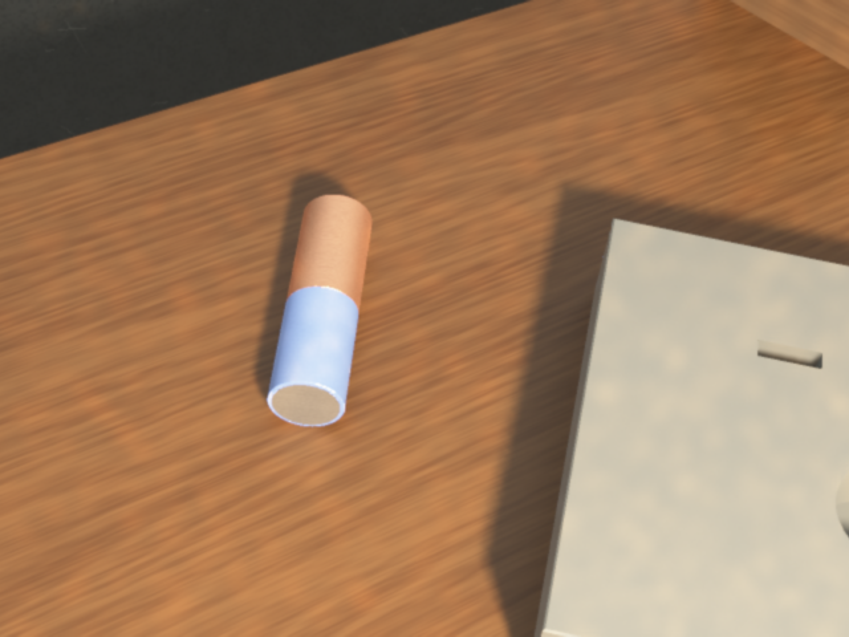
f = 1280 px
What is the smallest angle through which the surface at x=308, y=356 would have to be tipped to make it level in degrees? 3
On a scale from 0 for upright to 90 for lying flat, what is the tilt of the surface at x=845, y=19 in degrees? 0
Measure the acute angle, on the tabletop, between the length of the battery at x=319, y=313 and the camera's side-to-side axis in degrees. 85
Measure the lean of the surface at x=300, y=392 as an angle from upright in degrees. 1
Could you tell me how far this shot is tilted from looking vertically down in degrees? 39
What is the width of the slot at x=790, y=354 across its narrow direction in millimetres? 6
